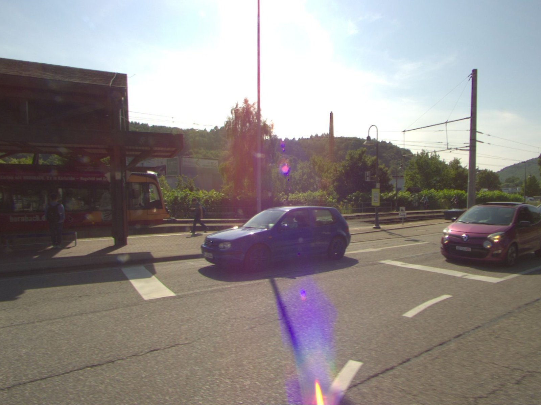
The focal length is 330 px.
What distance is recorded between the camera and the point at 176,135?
10.8 meters

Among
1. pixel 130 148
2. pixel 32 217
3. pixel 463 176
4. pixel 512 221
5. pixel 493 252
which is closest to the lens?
pixel 493 252

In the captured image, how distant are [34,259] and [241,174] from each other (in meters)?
27.4

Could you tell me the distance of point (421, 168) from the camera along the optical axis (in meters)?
61.0

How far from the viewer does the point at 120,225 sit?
11612mm

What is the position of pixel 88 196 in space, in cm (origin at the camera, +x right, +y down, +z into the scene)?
(-968, -31, 1838)

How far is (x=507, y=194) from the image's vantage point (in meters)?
52.0

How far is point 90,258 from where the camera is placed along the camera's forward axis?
9404mm

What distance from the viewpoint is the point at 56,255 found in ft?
31.7

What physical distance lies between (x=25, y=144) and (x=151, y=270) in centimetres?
638

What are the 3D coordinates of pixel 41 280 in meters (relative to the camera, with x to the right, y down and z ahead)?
(-4.63, 1.54, 6.99)

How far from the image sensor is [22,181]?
17284mm

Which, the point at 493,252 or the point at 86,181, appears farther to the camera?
the point at 86,181

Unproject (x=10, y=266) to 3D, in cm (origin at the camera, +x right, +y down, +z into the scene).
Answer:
(-607, 144, 813)

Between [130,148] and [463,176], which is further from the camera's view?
[463,176]

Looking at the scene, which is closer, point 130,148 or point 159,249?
point 159,249

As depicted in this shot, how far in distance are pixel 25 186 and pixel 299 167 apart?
4041cm

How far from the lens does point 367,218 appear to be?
95.9 ft

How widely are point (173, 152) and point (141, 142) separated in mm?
1785

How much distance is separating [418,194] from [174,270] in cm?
4023

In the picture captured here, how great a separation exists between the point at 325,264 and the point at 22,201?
60.8 ft

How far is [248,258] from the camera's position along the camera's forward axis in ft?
23.9

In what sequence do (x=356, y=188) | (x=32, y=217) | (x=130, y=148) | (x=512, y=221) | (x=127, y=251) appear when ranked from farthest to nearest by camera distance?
(x=356, y=188), (x=32, y=217), (x=130, y=148), (x=127, y=251), (x=512, y=221)
